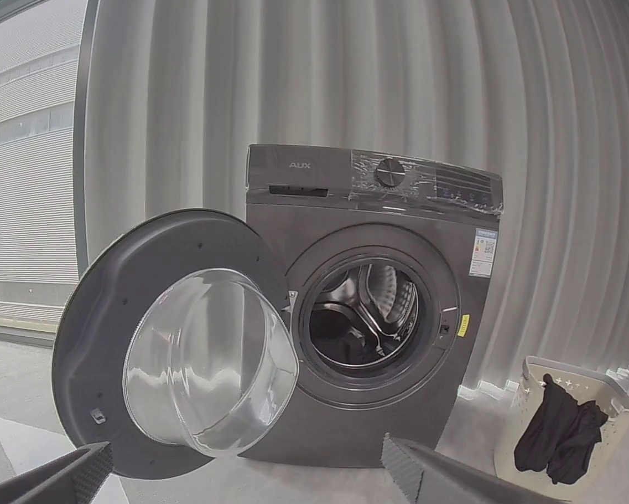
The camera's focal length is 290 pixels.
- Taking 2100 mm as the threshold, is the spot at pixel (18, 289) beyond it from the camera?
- No.
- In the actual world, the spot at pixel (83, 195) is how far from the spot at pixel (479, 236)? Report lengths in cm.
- 130.7 cm.
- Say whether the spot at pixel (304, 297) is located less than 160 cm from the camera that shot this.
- Yes.
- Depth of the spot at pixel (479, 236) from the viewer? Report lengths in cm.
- 65.4 cm.
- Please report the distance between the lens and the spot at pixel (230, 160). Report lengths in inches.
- 38.0 in.
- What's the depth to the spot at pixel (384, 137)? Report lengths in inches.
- 41.4 in.
